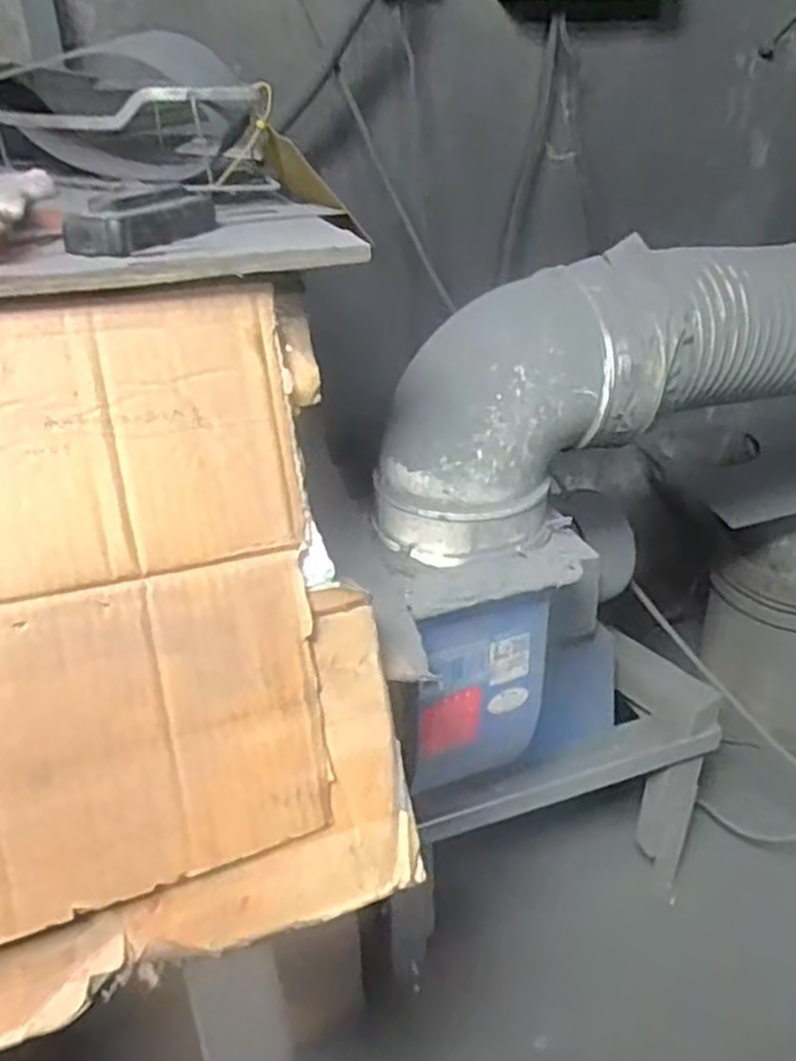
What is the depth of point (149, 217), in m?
0.471
